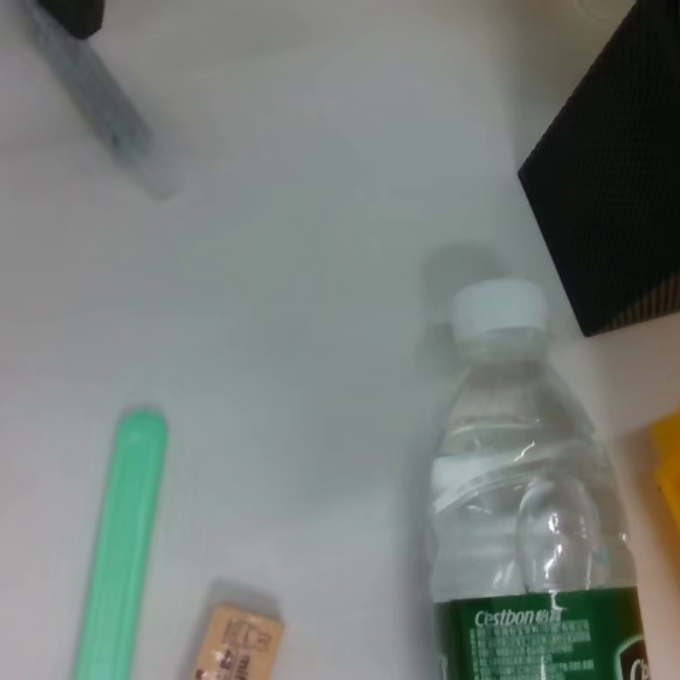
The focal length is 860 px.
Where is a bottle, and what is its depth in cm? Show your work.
Position in the image: (537, 524)
Edges: (430, 498), (616, 473)
Size in the image = sqrt((616 - 430)^2 + (498 - 473)^2) = 188 px
Real size ≈ 5.7 cm
Depth = focal length * real size / size in the image = 860 * 5.7 / 188 = 26.1 cm
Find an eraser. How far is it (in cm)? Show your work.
Position in the image: (235, 646)
Edges: (202, 638), (275, 657)
Size in the image = sqrt((275 - 202)^2 + (657 - 638)^2) = 75 px
Real size ≈ 2.2 cm
Depth = focal length * real size / size in the image = 860 * 2.2 / 75 = 25.2 cm
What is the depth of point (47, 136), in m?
0.299
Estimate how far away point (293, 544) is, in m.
0.275
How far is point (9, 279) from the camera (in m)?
0.282
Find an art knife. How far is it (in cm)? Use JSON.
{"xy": [119, 537], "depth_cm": 26.3}
